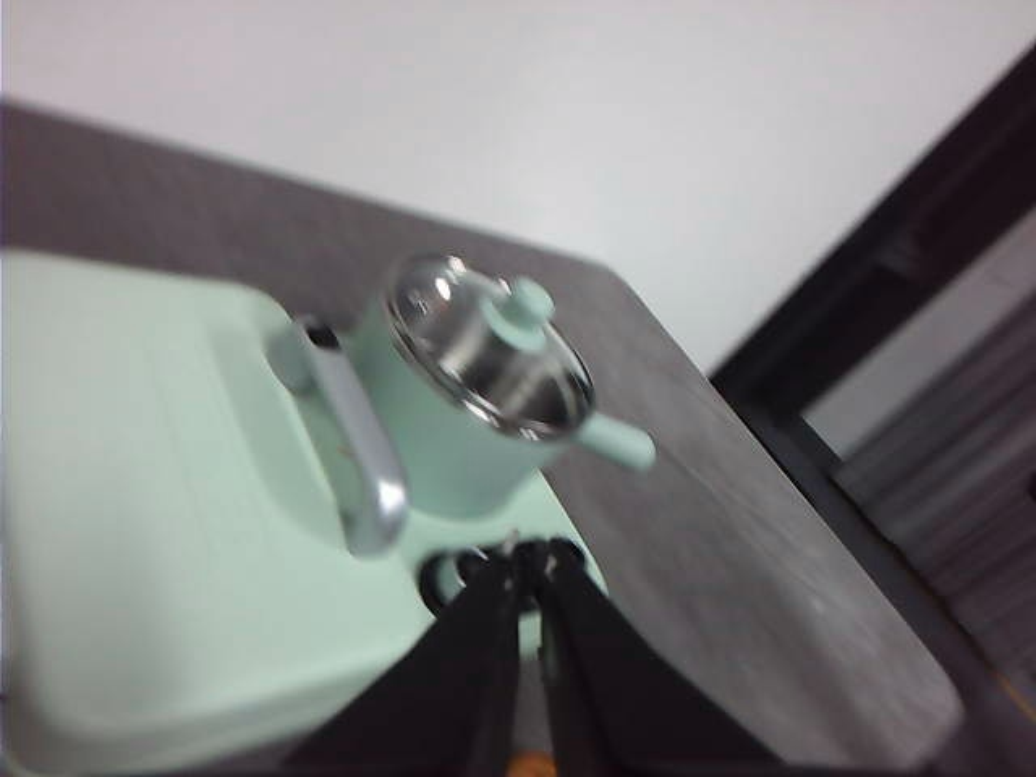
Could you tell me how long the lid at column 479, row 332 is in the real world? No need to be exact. about 0.15 meters
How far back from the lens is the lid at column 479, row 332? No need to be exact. about 0.45 meters
